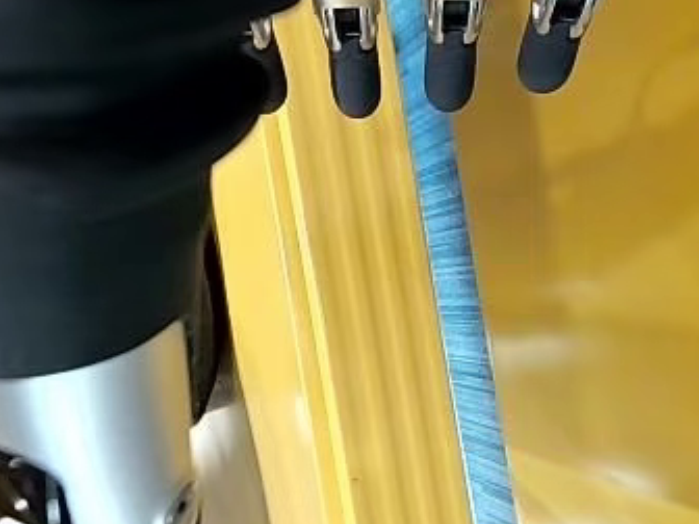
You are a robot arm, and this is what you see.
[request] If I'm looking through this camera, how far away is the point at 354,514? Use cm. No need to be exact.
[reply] 17
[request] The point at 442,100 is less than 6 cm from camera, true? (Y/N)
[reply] N
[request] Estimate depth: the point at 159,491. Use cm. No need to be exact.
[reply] 8
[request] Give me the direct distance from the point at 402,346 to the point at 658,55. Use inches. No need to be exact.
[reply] 12
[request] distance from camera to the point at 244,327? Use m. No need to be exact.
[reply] 0.19
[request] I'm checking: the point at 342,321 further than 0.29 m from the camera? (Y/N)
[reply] N
